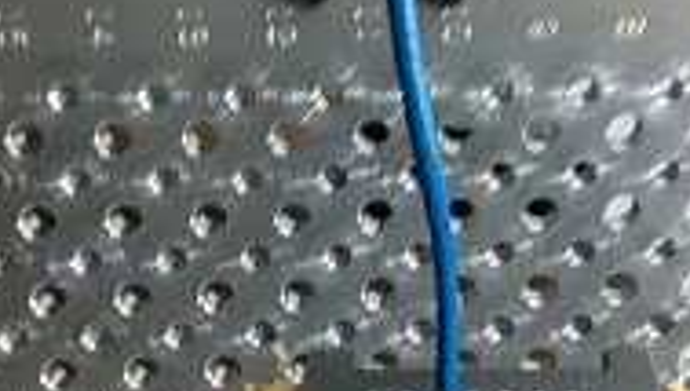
Looking at this photo, what's the depth of the point at 410,283?
Approx. 270 mm.

Tell me how far it is between the point at 279,250 and the point at 20,34.
Approx. 75 mm.

If I drew a straight line from the point at 447,60 to the point at 443,155, how long would it be?
Approx. 22 mm.

